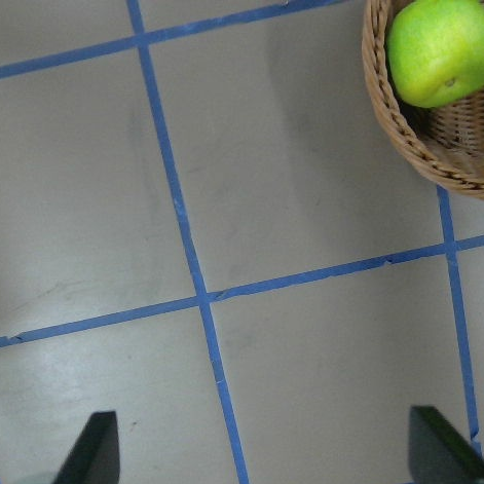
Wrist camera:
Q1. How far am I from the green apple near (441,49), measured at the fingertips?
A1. ~308 mm

